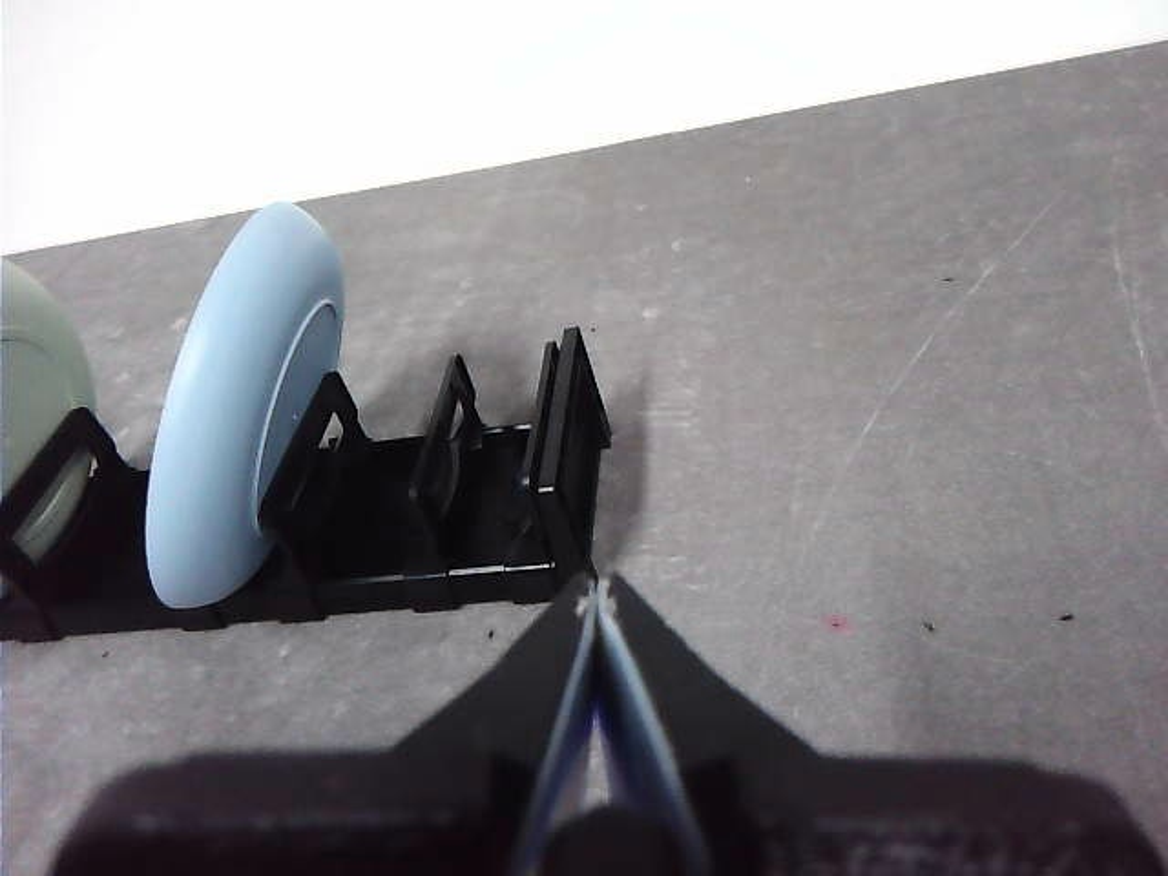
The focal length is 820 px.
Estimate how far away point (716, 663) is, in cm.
35.6
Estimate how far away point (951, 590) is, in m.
0.355
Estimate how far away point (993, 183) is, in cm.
57.4
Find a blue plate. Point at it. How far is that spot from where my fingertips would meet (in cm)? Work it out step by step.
Where the fingertips would meet: at (597, 594), depth ≈ 13.4 cm
Blue plate: at (239, 426), depth ≈ 32.9 cm
Ahead = object depth - fingertip depth = 32.9 - 13.4 = 19.5 cm
Right of the fingertips ≈ -14.3 cm
Down from the fingertips ≈ -3.0 cm
Total distance = sqrt(ahead^2 + right^2 + down^2) = sqrt(19.5^2 + (-14.3)^2 + (-3.0)^2) = 24.4 cm
